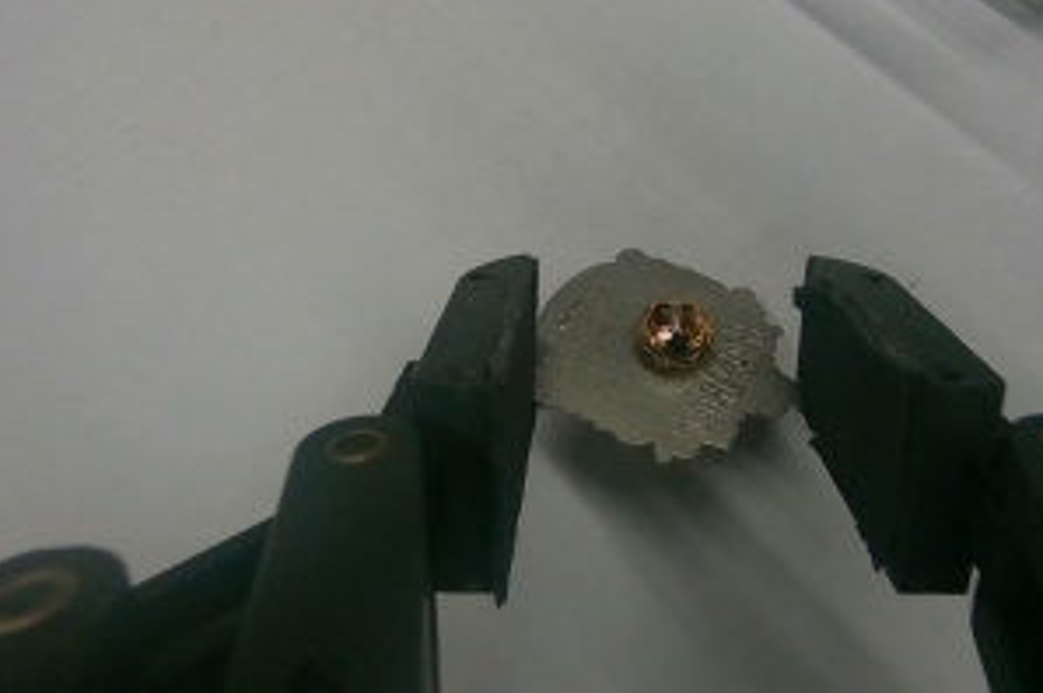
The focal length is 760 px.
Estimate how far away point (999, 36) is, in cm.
13.9
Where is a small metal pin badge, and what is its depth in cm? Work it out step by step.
Location: (656, 334)
Edges: (539, 316), (790, 405)
Size in the image = sqrt((790 - 539)^2 + (405 - 316)^2) = 266 px
Physical size: about 3.2 cm
Depth = focal length * physical size / size in the image = 760 * 3.2 / 266 = 9.1 cm
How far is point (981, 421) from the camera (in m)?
0.071
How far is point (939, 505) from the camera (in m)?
0.074
